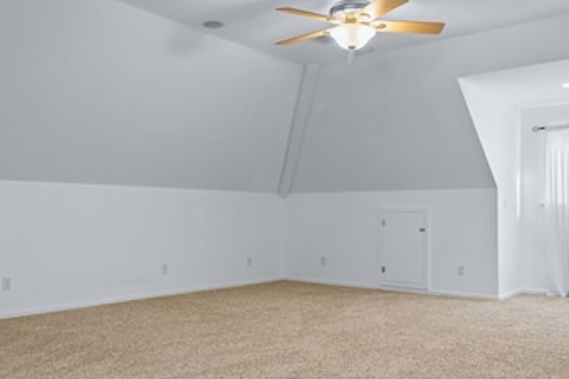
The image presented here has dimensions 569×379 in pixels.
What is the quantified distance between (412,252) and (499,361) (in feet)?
11.7

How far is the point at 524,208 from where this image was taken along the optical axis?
7.62 metres

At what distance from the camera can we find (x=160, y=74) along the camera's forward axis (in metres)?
5.47

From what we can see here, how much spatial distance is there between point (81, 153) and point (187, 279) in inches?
92.3

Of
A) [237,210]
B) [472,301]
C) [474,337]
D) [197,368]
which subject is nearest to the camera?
[197,368]

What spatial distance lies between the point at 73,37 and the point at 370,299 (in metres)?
4.38

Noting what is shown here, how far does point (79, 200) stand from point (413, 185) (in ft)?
13.7

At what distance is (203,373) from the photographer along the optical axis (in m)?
3.59

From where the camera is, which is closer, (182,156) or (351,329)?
(351,329)

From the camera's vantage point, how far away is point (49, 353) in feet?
13.2

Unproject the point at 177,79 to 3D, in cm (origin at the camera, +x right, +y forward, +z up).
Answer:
(-108, 566, 109)

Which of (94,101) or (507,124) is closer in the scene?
(94,101)

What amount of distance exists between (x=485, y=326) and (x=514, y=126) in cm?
322

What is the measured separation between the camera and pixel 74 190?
6.02 metres

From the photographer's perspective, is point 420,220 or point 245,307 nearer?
point 245,307

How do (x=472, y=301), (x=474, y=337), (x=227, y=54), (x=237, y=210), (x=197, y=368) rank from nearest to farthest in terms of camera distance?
(x=197, y=368)
(x=474, y=337)
(x=227, y=54)
(x=472, y=301)
(x=237, y=210)

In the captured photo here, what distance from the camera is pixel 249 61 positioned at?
235 inches

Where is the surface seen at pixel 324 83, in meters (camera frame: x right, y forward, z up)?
(0.45, 6.78, 1.24)

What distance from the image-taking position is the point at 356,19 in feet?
13.3

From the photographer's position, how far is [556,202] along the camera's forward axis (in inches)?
287

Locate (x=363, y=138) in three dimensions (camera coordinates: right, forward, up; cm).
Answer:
(97, 726, 63)

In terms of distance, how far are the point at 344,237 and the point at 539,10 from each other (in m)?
4.16

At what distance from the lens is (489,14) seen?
4.90 metres
